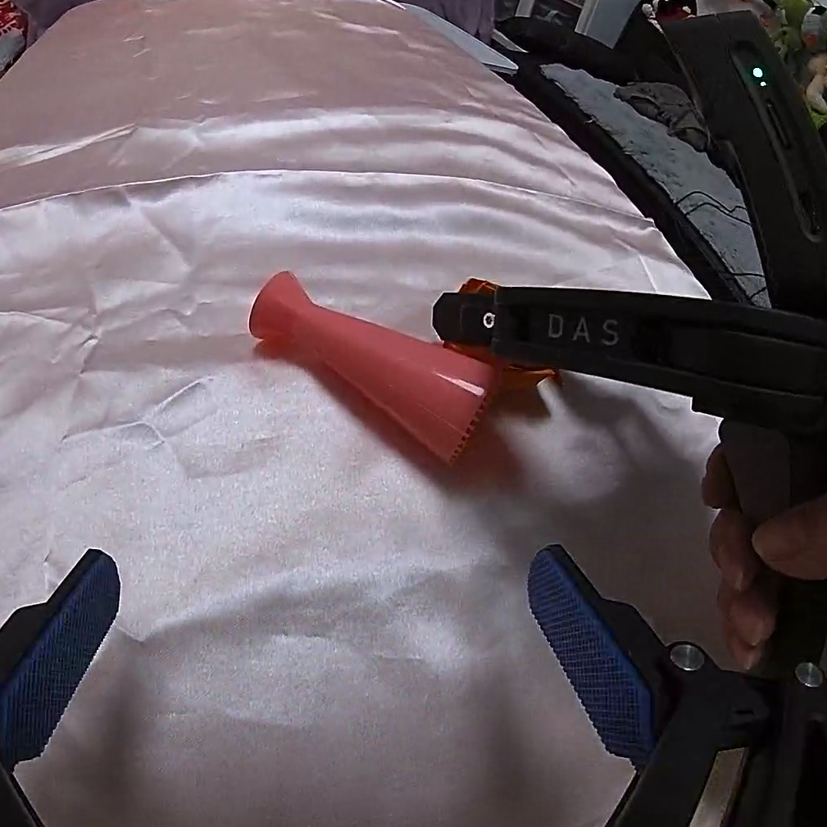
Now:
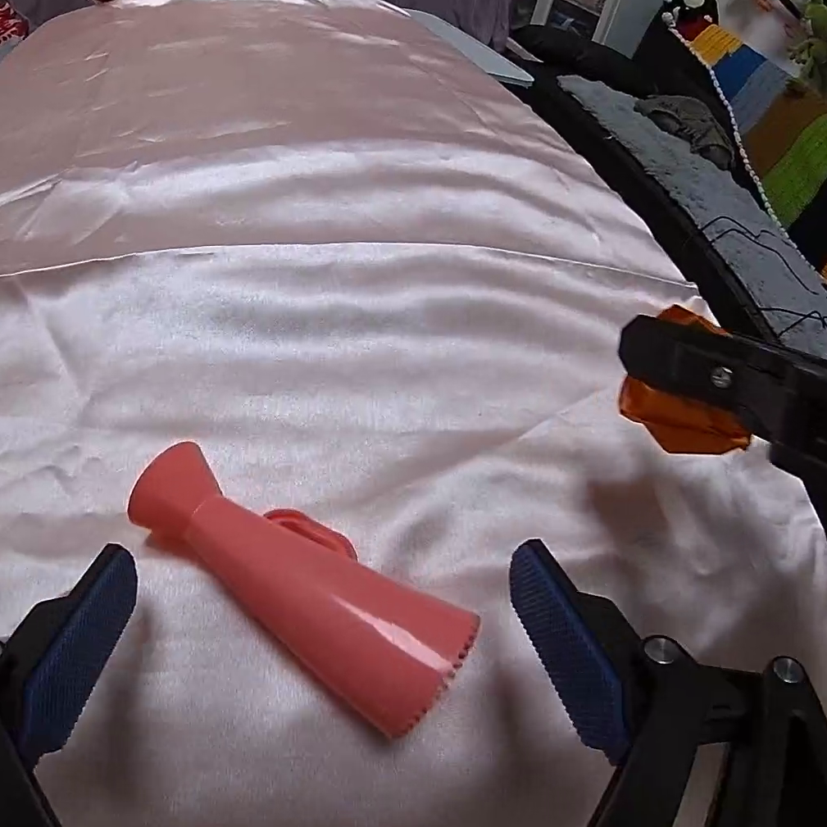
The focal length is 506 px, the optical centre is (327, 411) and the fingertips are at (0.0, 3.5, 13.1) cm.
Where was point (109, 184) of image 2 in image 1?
[182, 130]
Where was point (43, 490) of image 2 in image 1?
[164, 325]
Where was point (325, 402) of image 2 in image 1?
[376, 270]
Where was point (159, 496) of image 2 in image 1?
[277, 299]
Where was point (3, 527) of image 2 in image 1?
[132, 351]
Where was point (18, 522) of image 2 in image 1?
[145, 346]
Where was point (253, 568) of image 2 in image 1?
[348, 342]
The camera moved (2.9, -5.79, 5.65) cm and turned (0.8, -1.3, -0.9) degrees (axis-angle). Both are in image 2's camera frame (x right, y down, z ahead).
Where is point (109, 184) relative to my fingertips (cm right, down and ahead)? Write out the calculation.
In image 1: (182, 130)
Lens distortion: too large to triangulate
Depth by eye ≈ 22.5 cm
Right of the camera ≈ -11.3 cm
Down from the camera ≈ -11.7 cm
From the fingertips = (right, down, depth) - fingertips = (-11.3, -11.7, 22.5) - (0.0, 3.5, 13.1) = (-11.3, -15.2, 9.4) cm
Between the fingers? no
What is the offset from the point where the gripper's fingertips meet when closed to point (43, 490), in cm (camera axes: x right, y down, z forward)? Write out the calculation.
In image 1: (164, 325)
Lens distortion: too large to triangulate
Depth by eye ≈ 14.0 cm
Right of the camera ≈ -8.9 cm
Down from the camera ≈ 2.5 cm
From the fingertips = (right, down, depth) - fingertips = (-8.9, 2.5, 14.0) - (0.0, 3.5, 13.1) = (-8.9, -1.0, 0.9) cm
Between the fingers? no
